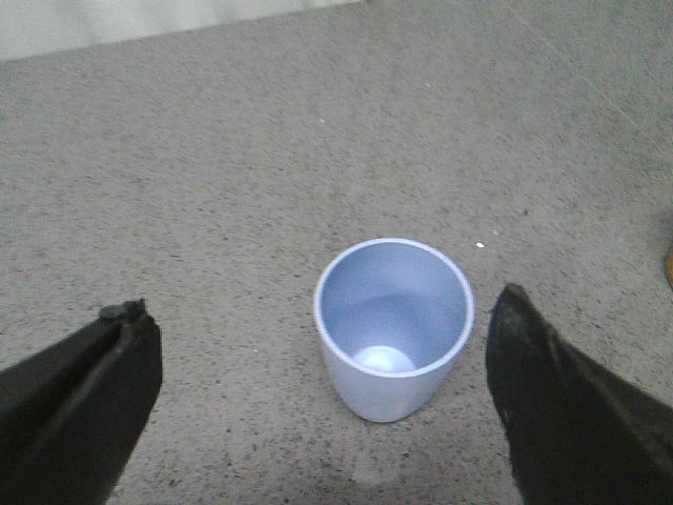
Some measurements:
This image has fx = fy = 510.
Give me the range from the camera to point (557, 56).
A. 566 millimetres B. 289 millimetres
A.

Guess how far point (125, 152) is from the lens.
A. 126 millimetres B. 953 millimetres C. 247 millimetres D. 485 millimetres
D.

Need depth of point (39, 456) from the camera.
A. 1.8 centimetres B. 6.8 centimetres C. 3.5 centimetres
B.

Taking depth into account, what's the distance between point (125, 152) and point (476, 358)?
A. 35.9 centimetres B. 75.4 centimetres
A.

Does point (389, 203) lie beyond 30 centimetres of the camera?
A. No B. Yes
B.

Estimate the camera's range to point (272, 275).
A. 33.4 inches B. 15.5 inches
B.

